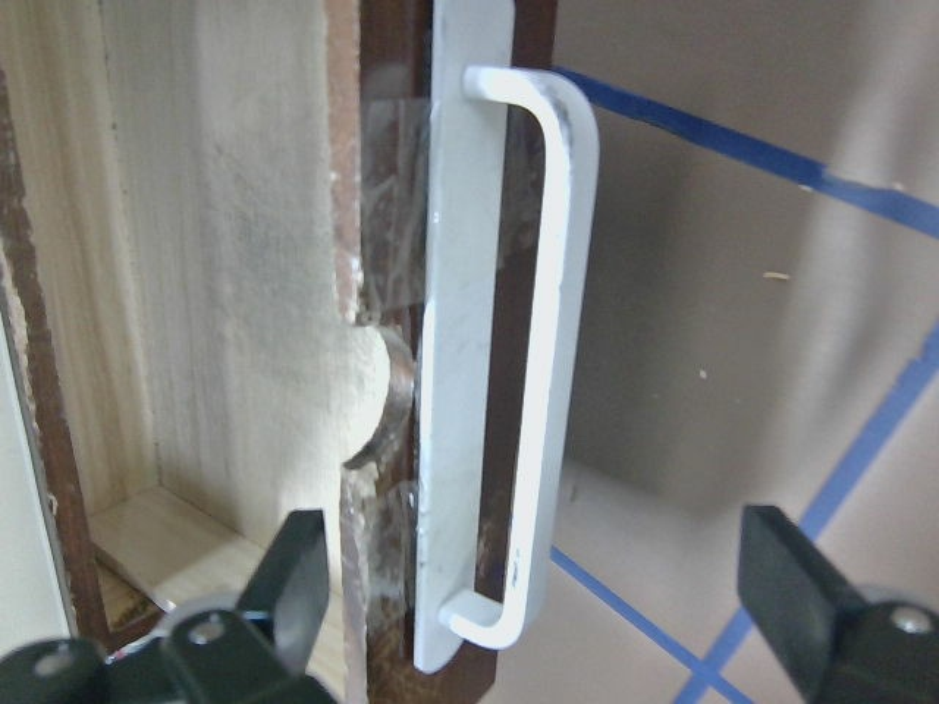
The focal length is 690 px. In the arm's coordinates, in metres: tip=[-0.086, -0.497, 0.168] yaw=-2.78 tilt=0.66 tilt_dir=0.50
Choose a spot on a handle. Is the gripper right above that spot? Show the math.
Handle: pixel (484, 622)
Where the gripper would land: (761, 349)
Offset right in the image: about -0.029 m
Offset up in the image: about -0.054 m
Image right, in the arm's axes = (cos(yaw), sin(yaw)) = (cos(-2.78), sin(-2.78)) = (-0.935, -0.354)
Image up, in the arm's axes = (-sin(yaw), cos(yaw)) = (0.354, -0.935)
Move = offset right * image right + offset up * image up = -0.029 * (-0.935, -0.354) + (-0.054) * (0.354, -0.935) = (0.008, 0.061) m
New position = tip + move = (-0.086, -0.497) + (0.008, 0.061) = (-0.078, -0.436) m
Length of the move = sqrt(0.008^2 + 0.061^2) = 0.062 m
Lined up (within 0.02 m)? 0.062 >= 0.02, so no
